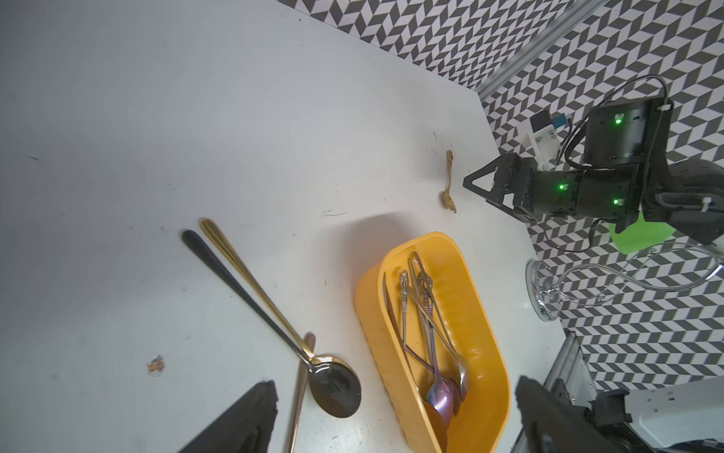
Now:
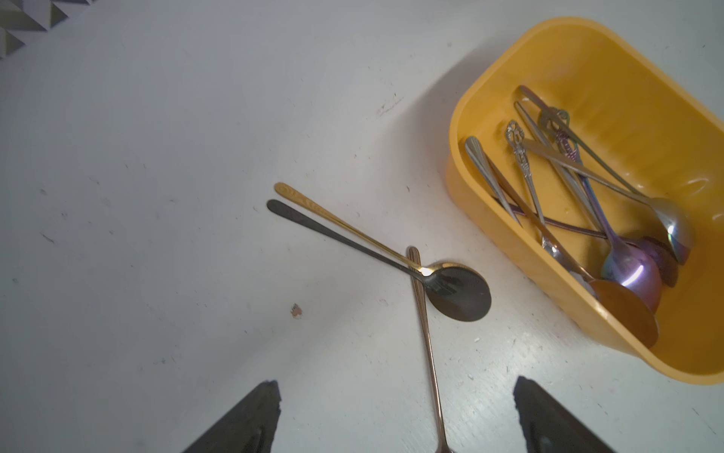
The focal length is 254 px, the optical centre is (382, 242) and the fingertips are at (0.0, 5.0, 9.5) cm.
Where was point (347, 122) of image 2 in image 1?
[298, 204]
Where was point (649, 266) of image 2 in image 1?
[449, 398]
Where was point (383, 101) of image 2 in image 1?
[331, 207]
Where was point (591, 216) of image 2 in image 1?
[428, 353]
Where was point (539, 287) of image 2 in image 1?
[390, 397]
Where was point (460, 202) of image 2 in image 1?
[361, 312]
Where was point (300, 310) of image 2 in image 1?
[162, 365]
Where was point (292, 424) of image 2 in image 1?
out of view
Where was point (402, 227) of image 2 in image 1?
[308, 313]
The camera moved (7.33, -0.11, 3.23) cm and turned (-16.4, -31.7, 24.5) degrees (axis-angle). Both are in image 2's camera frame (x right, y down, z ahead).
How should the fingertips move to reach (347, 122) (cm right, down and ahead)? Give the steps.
Match in image 1: (298, 204)
Lens distortion: small
Without the rotation = (298, 204) rotated by (16.4, 31.7, -24.5) degrees = (413, 138)
Parallax in x = 413 - 347 = 66 px
Pixels from centre = 413 - 382 = 31 px
Depth = (focal length · move right - pixels from centre · move ahead) / parallax = (254 · 7.33 - 31 · 3.23) / 66 = (1861.82 - 100.13) / 66 = 1761.69 / 66 = 26.7 cm
Right of the camera ≈ -3.6 cm
Down from the camera ≈ -11.8 cm
Offset = (right, down, depth) - fingertips = (-3.6, -11.8, 26.7) - (0.0, 5.0, 9.5) = (-3.6, -16.8, 17.2) cm
Between the fingers? no
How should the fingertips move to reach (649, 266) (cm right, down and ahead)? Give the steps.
Match in image 1: (449, 398)
Lens distortion: small, but non-square pixels can throw off triangulation
Depth ≈ 21.0 cm
Right of the camera ≈ 22.1 cm
Down from the camera ≈ 1.7 cm
Offset = (right, down, depth) - fingertips = (22.1, 1.7, 21.0) - (0.0, 5.0, 9.5) = (22.1, -3.3, 11.5) cm
Between the fingers? no
